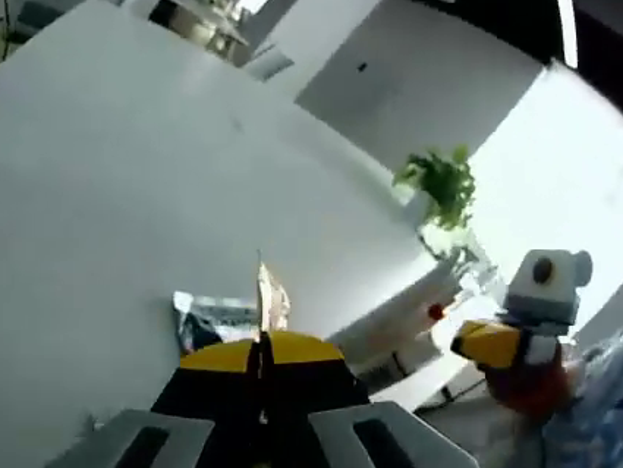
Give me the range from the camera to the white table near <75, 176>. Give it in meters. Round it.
~0.22m
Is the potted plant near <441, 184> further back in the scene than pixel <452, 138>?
no
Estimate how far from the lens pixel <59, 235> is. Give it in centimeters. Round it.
~18cm
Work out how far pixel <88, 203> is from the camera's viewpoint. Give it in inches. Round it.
~9in
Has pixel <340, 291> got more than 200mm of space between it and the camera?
yes
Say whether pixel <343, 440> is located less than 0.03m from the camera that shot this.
no
